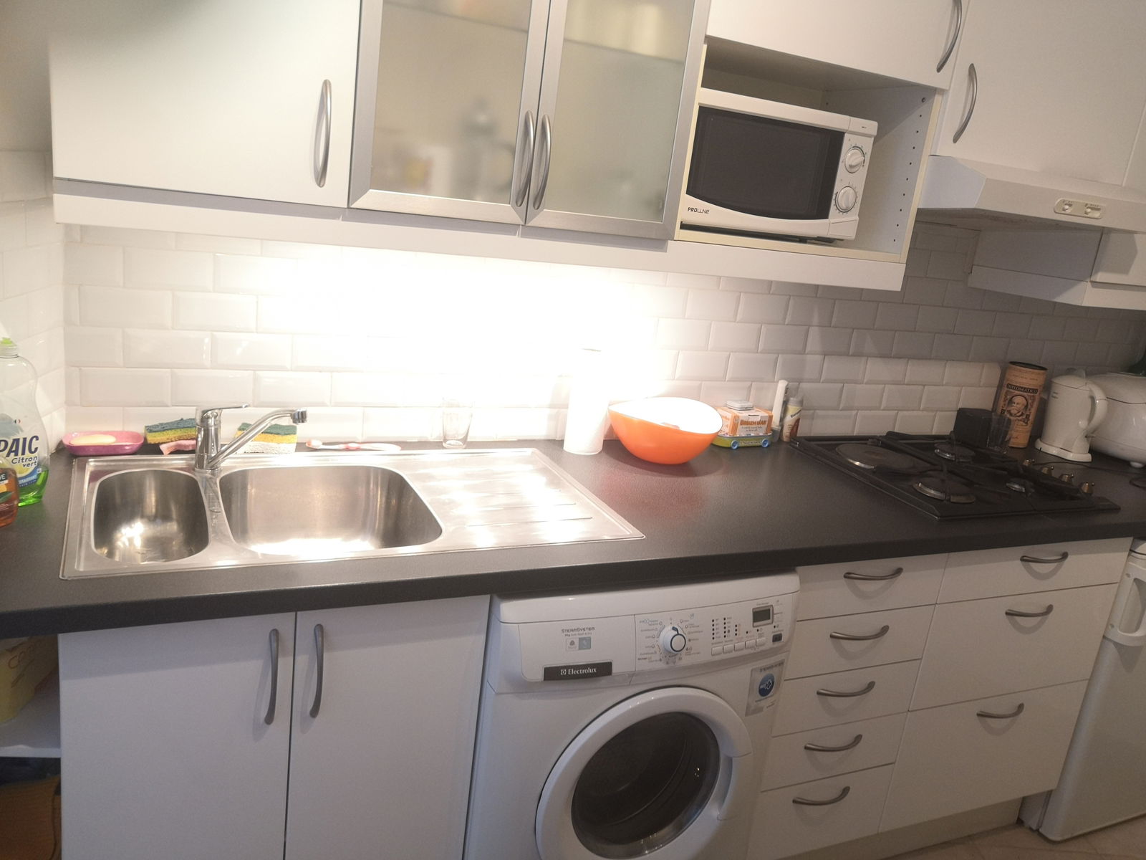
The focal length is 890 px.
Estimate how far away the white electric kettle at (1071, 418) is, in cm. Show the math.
Endpoints: (1083, 374), (1061, 459)
Physical span: about 24.7 cm
Span in pixels = sqrt((1083 - 1061)^2 + (459 - 374)^2) = 88 px
Depth = focal length * physical span / span in pixels = 890 * 24.7 / 88 = 249.8 cm
